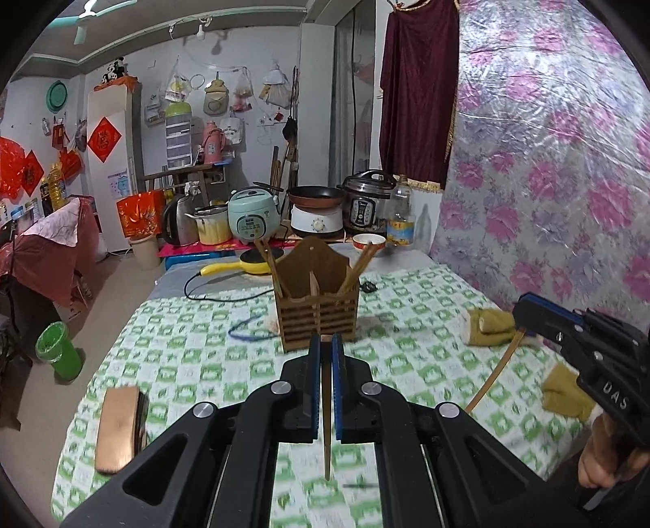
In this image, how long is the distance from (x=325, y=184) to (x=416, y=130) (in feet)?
5.09

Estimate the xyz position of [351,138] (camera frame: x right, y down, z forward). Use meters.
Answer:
(0.251, -1.388, 2.235)

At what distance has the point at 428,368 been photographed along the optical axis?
0.40 metres

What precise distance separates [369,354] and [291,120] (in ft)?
7.68

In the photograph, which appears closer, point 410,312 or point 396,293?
point 410,312

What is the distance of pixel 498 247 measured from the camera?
0.62 metres

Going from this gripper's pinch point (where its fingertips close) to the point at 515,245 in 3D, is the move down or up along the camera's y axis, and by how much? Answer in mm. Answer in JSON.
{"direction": "up", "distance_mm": 121}

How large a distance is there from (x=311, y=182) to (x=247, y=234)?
157.8 cm

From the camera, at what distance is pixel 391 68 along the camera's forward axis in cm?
87.4

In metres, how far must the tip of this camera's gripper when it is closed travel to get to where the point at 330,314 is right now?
0.31

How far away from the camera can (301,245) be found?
0.43 meters

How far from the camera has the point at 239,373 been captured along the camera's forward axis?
393 millimetres

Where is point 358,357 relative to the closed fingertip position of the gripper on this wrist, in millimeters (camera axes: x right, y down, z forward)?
(59, 113, 310)

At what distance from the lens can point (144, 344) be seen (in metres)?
0.43

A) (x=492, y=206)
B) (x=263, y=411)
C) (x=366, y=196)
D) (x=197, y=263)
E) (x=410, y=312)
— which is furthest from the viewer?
(x=366, y=196)

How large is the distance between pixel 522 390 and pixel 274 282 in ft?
1.61

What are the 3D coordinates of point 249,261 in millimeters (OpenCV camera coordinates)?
(-243, -47, 762)

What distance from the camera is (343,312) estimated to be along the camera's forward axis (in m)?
0.45

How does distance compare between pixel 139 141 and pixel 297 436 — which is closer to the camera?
pixel 297 436

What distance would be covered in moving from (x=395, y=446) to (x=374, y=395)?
2.2 cm

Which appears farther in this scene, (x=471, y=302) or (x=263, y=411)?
(x=471, y=302)

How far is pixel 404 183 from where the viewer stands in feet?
2.86

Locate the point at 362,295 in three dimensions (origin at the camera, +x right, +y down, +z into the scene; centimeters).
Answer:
(9.2, 4.8, 63.8)

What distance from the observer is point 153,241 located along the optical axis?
5.401 feet

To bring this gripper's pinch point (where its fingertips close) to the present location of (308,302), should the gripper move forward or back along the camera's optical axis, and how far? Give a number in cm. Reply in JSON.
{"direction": "forward", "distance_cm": 28.5}

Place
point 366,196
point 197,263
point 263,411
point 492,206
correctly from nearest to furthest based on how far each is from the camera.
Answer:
point 263,411 → point 492,206 → point 197,263 → point 366,196

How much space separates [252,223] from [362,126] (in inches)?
77.31
